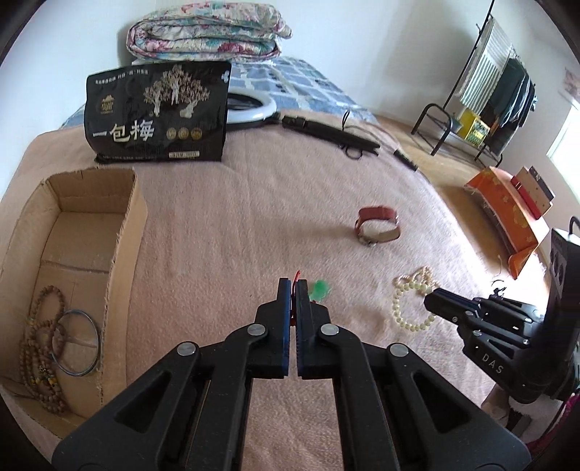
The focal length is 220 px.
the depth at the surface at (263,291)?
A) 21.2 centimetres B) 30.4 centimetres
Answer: A
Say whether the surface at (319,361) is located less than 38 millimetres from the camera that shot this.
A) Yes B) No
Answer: B
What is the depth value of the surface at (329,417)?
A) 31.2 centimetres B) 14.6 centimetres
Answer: B
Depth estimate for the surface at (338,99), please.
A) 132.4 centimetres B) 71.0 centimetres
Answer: B
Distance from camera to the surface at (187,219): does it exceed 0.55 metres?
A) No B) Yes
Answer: A
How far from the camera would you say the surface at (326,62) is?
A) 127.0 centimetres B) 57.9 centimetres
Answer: A
